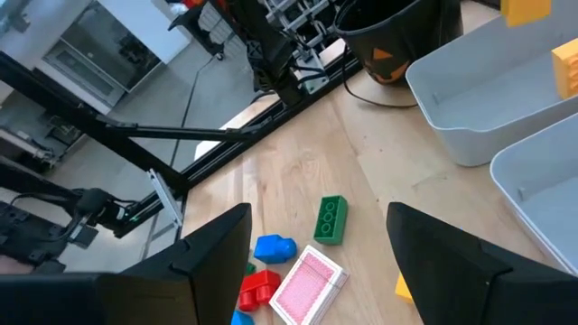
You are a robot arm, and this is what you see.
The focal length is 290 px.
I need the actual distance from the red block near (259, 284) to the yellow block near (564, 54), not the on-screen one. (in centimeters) about 41.7 cm
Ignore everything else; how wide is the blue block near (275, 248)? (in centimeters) about 3.9 cm
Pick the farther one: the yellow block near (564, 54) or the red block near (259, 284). the red block
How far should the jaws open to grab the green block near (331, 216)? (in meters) about 0.038 m
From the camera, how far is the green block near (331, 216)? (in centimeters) about 39.2 cm
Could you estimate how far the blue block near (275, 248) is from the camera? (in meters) about 0.407 m
